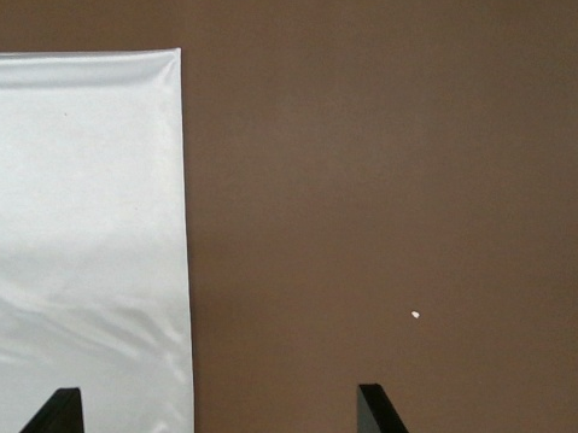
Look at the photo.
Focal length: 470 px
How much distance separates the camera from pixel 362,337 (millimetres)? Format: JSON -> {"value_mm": 631}
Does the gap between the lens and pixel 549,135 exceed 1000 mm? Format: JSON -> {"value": false}
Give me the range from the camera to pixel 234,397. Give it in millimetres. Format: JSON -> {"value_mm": 616}
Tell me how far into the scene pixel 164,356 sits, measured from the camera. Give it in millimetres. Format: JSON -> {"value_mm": 598}
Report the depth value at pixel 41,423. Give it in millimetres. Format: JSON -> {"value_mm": 118}
